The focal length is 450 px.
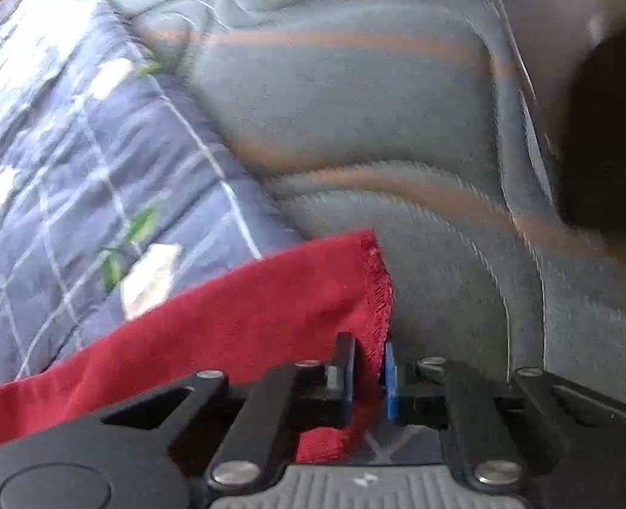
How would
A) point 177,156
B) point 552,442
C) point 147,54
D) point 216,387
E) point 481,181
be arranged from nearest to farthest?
point 552,442 → point 216,387 → point 481,181 → point 177,156 → point 147,54

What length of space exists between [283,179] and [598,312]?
0.17 meters

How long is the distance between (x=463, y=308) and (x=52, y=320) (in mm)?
244

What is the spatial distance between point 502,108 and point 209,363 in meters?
0.19

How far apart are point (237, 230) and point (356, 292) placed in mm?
77

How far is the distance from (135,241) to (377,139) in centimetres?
14.5

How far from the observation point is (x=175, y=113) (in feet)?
0.86

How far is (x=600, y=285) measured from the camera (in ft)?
0.53

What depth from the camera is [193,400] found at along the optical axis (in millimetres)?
81

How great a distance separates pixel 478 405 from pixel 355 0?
30.0 centimetres

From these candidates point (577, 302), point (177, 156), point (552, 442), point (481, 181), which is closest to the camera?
point (552, 442)

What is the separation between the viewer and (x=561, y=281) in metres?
0.17

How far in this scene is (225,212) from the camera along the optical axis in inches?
8.36

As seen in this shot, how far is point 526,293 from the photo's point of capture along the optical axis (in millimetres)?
176

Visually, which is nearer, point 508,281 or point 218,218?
point 508,281

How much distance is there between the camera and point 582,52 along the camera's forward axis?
10.6cm

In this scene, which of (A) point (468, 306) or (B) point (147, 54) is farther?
(B) point (147, 54)

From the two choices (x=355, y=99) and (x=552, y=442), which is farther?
(x=355, y=99)

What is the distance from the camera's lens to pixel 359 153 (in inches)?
9.24

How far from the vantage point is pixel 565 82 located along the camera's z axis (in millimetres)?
119

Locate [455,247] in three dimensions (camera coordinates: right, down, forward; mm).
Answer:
(64, -3, 195)

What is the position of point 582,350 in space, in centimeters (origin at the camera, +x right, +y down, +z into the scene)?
(11.0, 4.1, 15.7)

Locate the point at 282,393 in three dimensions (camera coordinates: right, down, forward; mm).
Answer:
(-6, 27, 84)
